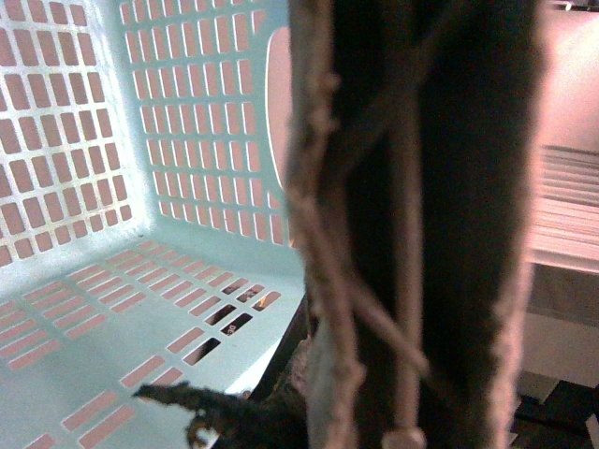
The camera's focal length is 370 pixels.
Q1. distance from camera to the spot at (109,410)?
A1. 7.3 in.

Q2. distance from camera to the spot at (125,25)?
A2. 10.7 in.

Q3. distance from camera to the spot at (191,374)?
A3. 8.0 in.

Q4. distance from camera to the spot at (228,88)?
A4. 10.1 in.

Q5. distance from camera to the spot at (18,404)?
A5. 7.5 in.

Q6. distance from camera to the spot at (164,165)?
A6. 12.1 in.

